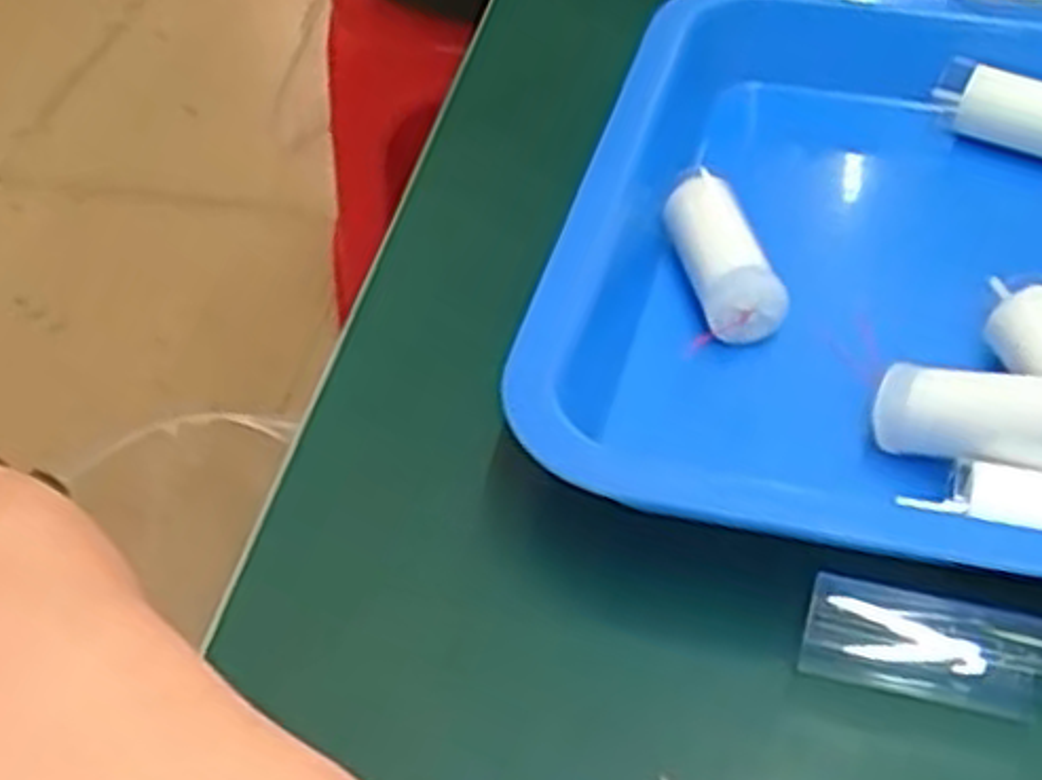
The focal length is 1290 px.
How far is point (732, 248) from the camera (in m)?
0.33
